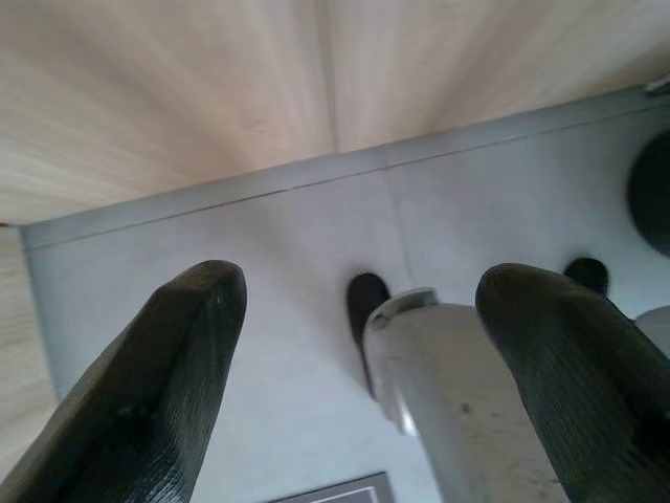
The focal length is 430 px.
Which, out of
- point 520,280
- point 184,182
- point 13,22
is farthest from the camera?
point 184,182

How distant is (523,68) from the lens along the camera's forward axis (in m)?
0.41

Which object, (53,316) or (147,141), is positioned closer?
(147,141)

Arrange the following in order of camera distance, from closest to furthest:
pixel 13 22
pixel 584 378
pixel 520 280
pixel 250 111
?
pixel 584 378 → pixel 520 280 → pixel 13 22 → pixel 250 111

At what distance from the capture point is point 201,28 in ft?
0.77

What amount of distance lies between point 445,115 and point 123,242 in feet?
1.63

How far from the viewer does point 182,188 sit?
62.5cm

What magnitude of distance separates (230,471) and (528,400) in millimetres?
652

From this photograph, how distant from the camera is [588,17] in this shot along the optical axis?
32.2cm

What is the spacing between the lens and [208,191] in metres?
0.62

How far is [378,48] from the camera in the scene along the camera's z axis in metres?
0.30

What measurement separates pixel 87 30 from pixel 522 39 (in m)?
0.31

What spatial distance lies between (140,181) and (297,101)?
0.28 m

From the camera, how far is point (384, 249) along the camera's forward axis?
62.8 centimetres

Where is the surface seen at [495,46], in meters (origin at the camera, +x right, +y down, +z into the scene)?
(0.128, -0.166, 0.342)

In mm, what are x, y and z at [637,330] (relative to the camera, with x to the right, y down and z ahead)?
(48, 13, 67)

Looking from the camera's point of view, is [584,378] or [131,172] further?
[131,172]

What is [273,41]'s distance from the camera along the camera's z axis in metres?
0.26

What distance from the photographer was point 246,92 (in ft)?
1.09

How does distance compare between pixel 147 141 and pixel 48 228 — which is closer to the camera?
pixel 147 141

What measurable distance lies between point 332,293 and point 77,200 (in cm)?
37.5

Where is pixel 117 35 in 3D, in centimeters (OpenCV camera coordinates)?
(-11.9, -11.6, 22.5)
